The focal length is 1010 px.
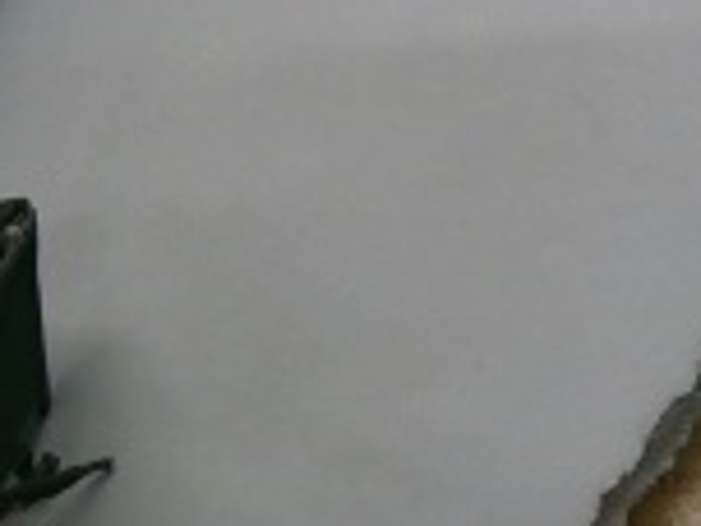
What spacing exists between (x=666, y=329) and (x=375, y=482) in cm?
3.2

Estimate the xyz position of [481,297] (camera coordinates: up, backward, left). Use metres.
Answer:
(-0.003, -0.104, -0.013)

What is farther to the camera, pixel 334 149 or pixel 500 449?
pixel 334 149

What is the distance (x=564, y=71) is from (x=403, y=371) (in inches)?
1.56

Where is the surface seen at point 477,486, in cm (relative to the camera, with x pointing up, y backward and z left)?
(-2.1, -9.5, -1.2)

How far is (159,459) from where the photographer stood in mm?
104

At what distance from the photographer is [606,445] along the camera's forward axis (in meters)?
0.094

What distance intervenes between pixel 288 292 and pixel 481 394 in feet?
0.080

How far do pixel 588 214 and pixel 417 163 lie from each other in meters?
0.020

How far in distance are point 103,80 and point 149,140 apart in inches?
0.54

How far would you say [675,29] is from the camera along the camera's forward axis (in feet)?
0.369

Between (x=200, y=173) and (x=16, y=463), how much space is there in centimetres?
4.5

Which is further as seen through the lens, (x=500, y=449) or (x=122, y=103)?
(x=122, y=103)

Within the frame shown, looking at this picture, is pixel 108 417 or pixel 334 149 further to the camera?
pixel 334 149

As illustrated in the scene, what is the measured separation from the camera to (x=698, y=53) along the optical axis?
110 mm

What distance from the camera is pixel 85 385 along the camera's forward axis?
0.103 metres

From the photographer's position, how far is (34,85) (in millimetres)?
136

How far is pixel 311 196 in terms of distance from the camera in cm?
11.5

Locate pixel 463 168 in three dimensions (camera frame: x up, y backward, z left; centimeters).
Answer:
(1.1, -11.2, -1.3)

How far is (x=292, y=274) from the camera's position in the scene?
0.365ft

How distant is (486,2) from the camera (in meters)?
0.121
